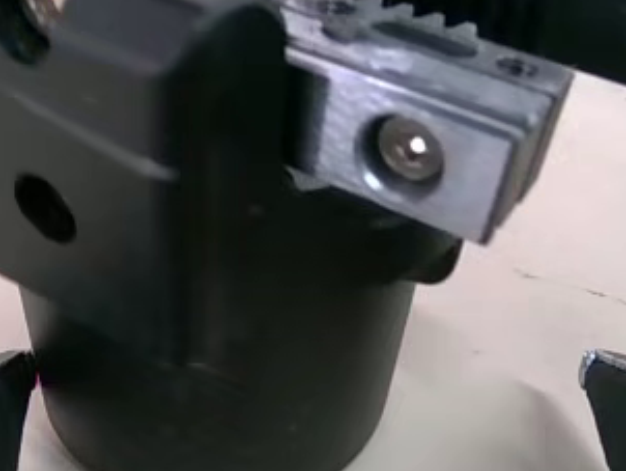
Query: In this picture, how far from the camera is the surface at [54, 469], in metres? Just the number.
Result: 0.101
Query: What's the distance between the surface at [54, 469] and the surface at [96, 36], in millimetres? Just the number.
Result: 66
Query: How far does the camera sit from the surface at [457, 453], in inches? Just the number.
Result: 4.2
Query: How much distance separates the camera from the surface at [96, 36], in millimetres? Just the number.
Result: 54
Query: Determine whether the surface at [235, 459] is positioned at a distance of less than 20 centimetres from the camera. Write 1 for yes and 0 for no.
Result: 1
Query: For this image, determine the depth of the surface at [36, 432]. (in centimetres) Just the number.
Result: 10.5
